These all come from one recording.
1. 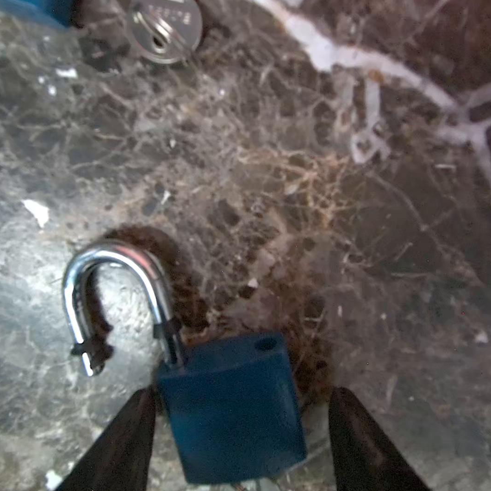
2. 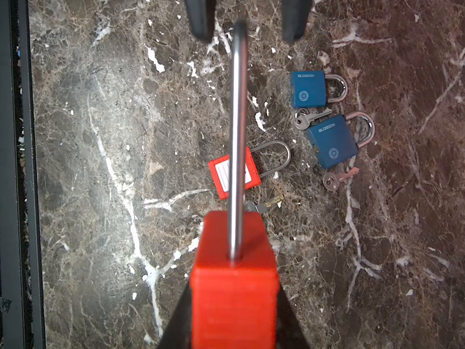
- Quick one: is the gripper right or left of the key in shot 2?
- left
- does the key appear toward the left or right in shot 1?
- left
